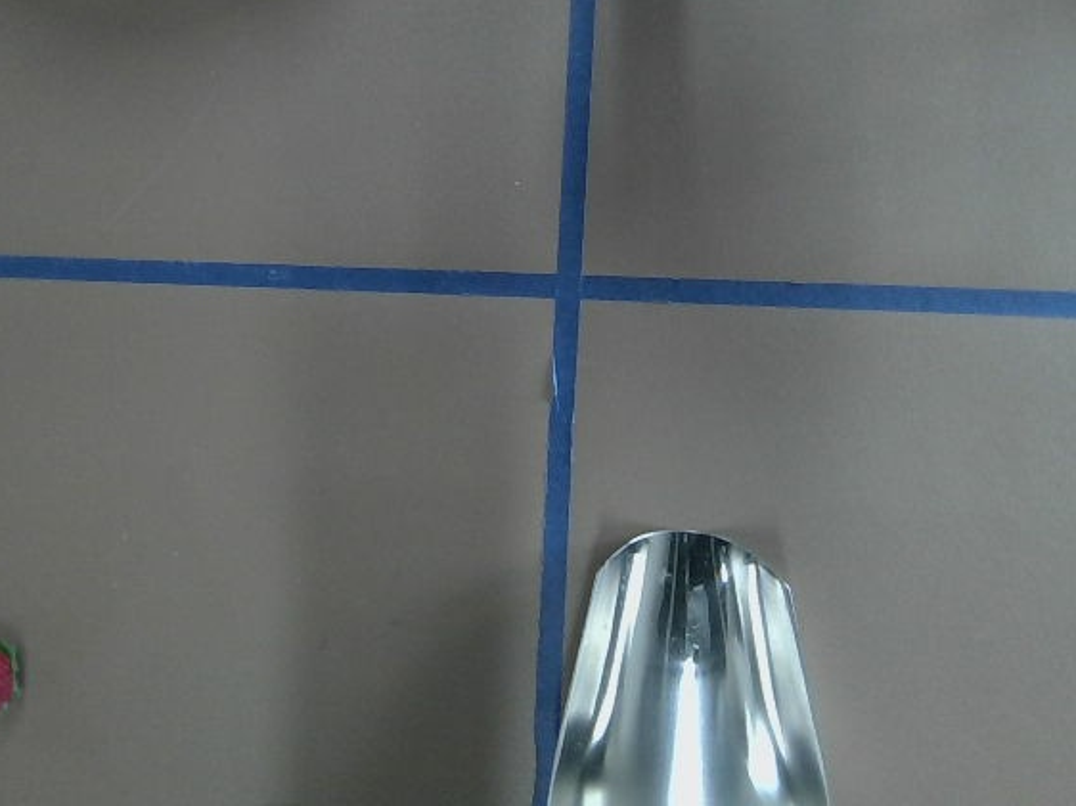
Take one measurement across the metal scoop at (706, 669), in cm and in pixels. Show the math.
Actual span: about 8.2 cm
Edges: (575, 669), (801, 669)
Span in the image = 801 - 575 = 226 px
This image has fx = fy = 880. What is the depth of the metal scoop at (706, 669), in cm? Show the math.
Depth = focal length * actual span / span in the image = 880 * 8.2 / 226 = 31.9 cm
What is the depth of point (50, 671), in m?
0.373
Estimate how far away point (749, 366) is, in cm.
34.6
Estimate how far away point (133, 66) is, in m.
0.380
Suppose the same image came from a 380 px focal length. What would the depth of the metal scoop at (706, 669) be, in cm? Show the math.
Depth = focal length * actual span / span in the image = 380 * 8.2 / 226 = 13.8 cm
